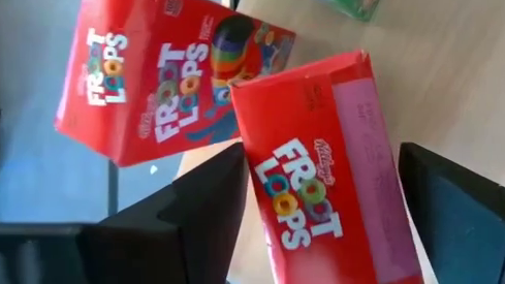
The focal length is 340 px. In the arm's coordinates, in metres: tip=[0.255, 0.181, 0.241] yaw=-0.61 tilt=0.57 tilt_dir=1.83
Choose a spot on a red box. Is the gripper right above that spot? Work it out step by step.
Red box: at (321, 169)
Spot straight below the gripper: (329, 159)
Offset right in the image ≈ 0.004 m
Offset up in the image ≈ 0.001 m
Image right, in the arm's axes = (cos(yaw), sin(yaw)) = (cos(-0.61), sin(-0.61)) = (0.820, -0.573)
Image up, in the arm's axes = (-sin(yaw), cos(yaw)) = (0.573, 0.820)
Move = offset right * image right + offset up * image up = 0.004 * (0.820, -0.573) + 0.001 * (0.573, 0.820) = (0.004, -0.001) m
New position = tip + move = (0.255, 0.181) + (0.004, -0.001) = (0.259, 0.180) m
Length of the move = sqrt(0.004^2 + (-0.001)^2) = 0.004 m
Lined up (within 0.02 m)? 0.004 < 0.02, so yes
